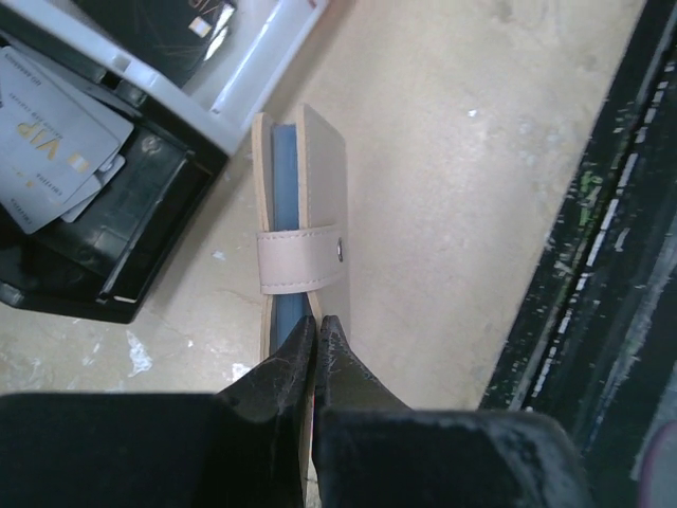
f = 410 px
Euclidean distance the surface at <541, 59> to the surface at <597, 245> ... 6.0in
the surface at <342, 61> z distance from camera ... 11.3in
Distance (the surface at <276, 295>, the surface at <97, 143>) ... 7.5in
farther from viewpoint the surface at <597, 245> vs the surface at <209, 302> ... the surface at <597, 245>
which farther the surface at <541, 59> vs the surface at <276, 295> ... the surface at <541, 59>
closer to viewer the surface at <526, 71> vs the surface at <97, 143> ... the surface at <97, 143>
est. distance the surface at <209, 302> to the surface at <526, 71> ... 11.4in
